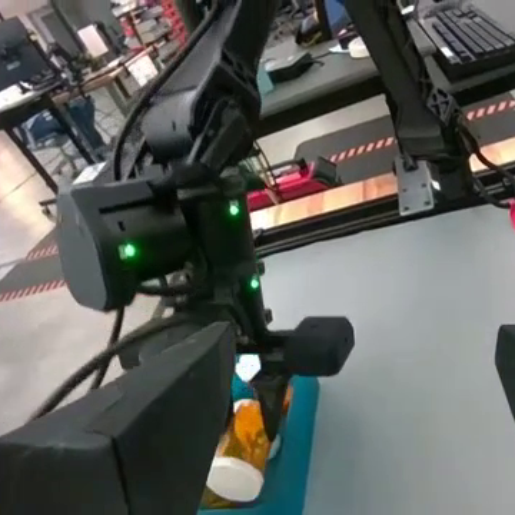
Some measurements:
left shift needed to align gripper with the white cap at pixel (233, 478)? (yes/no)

yes

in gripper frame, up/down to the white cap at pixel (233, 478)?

down: 211 mm

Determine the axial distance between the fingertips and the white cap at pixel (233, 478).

around 168 mm

